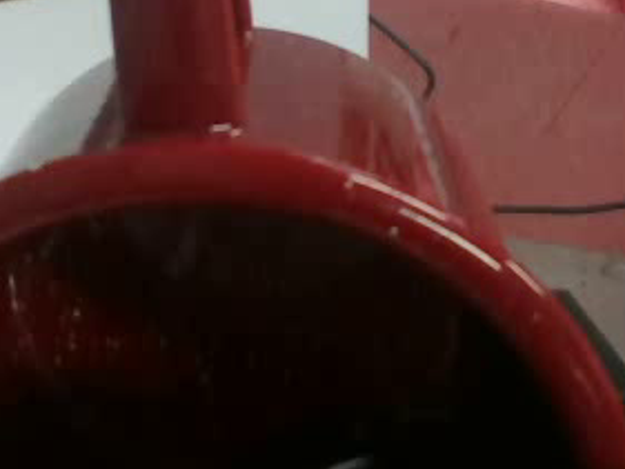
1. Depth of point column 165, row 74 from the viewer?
Approximately 0.4 feet
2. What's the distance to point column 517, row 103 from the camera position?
Approximately 3.9 feet
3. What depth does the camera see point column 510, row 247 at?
Approximately 4.5 feet
